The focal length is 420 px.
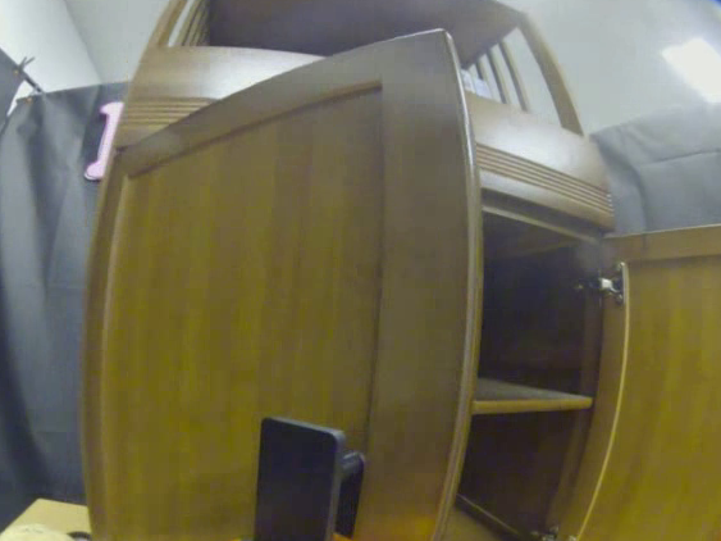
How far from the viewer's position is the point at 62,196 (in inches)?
32.70

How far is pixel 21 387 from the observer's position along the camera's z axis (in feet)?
2.154

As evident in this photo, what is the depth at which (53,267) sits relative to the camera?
77.8 centimetres

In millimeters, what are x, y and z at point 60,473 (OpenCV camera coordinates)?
(-675, 510, 638)

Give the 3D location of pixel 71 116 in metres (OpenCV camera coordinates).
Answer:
(-0.764, -0.556, 0.882)

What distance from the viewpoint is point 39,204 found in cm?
79.8

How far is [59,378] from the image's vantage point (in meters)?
0.713

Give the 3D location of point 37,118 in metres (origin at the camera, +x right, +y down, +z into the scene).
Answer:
(-0.876, -0.575, 0.851)

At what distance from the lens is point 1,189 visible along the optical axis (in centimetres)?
74.4

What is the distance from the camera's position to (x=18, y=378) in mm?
660

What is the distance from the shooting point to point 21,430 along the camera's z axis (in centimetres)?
62.4

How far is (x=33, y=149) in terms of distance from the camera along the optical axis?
0.830m
